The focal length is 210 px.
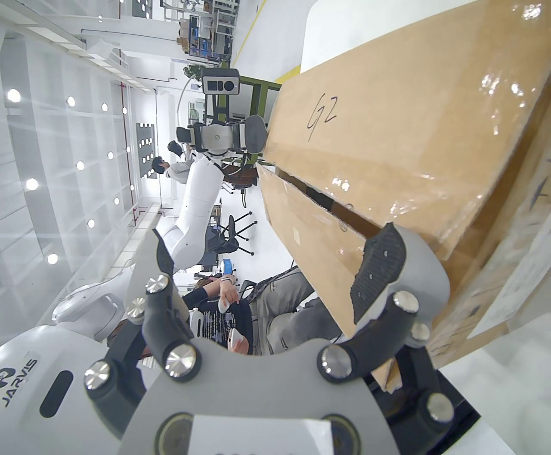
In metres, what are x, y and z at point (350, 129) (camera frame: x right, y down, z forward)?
(0.061, -0.069, 0.157)

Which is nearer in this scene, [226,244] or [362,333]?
[362,333]

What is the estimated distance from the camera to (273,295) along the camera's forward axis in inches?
42.72

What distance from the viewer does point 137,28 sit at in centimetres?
448.3

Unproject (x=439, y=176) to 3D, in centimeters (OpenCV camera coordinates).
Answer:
(7.6, -1.9, 8.9)

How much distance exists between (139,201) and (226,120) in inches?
286.94

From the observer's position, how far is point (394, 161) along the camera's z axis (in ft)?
0.377

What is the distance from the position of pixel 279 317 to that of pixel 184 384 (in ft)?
3.479

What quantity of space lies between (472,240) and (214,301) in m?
1.230

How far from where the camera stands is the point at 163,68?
5.579 meters

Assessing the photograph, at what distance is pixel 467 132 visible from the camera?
0.079 m

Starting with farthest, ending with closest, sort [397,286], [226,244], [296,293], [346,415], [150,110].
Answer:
[150,110] → [226,244] → [296,293] → [397,286] → [346,415]

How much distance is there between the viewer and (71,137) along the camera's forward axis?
4.290 meters

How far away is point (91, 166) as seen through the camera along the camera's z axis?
4.908m

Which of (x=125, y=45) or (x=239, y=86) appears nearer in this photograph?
(x=239, y=86)

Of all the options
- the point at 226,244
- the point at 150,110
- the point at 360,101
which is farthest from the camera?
the point at 150,110

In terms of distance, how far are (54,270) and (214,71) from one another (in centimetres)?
591.6

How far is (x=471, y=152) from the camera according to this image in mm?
77

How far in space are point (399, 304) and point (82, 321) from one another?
2.011ft

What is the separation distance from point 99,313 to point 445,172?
0.636 meters

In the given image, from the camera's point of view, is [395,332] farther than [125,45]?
No

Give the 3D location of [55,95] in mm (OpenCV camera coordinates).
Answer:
(-4492, -2547, 3808)

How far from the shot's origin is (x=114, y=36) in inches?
175.11
